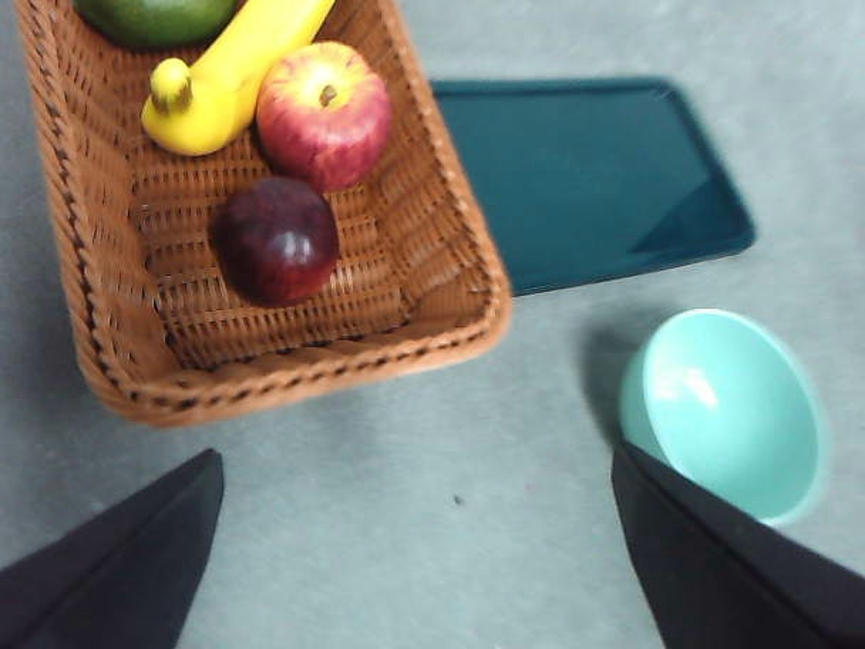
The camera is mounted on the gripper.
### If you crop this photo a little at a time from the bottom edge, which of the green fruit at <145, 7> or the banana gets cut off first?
The banana

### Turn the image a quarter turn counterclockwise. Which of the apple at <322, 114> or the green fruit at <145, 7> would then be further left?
The green fruit

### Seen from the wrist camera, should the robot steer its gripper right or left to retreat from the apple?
Right

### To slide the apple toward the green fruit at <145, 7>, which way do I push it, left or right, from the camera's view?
Left

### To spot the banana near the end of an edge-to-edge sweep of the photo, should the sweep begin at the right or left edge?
Right

